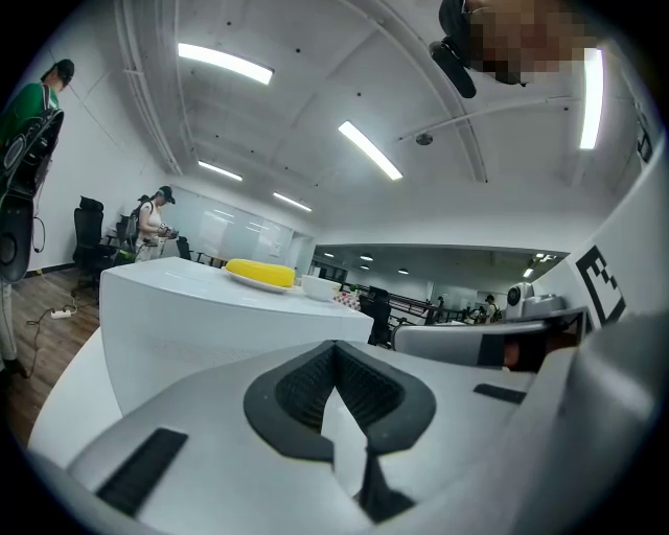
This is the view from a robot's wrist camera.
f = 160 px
1. Does point (228, 183) lie farther from the camera than point (318, 233)? Write 1 for yes and 0 for no.
0
2. If I'm looking through this camera, how far away is point (463, 273)? Report lengths in m. No need to be exact. Answer in a sentence.
Point (463, 273) sits 3.7 metres from the camera.
3. I need the depth offset of point (258, 172) relative to point (224, 156), please. Report lengths in m. No need to be exact. Answer in a sentence.
With point (224, 156) set to zero depth, point (258, 172) sits at 0.8 metres.
4. How far is point (373, 256) from me, looking through this camera? Report lengths in m. No need to be exact. Answer in a sentence.
Point (373, 256) lies at roughly 5.3 metres from the camera.
5. Is the camera more than 3 metres away from point (400, 257)? Write 1 for yes and 0 for no.
1
6. What is the direct line distance between point (258, 172) and point (318, 233)? Report lengths in m. No need to be exact. Answer in a sentence.
Between point (258, 172) and point (318, 233), the distance is 3.0 metres.
